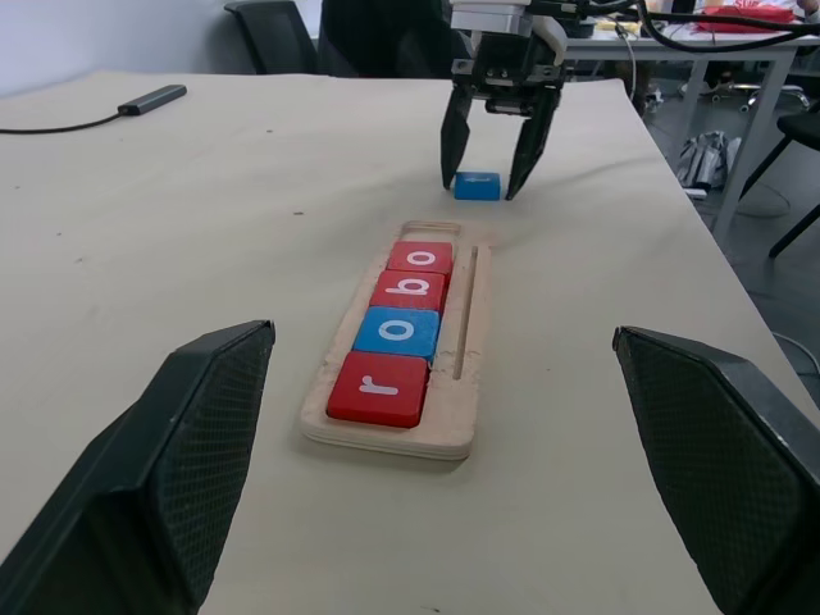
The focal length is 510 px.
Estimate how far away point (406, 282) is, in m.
0.259
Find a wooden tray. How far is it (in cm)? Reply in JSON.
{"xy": [442, 436], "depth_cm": 18.5}
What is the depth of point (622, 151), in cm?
47.2
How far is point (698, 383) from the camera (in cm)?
7.5
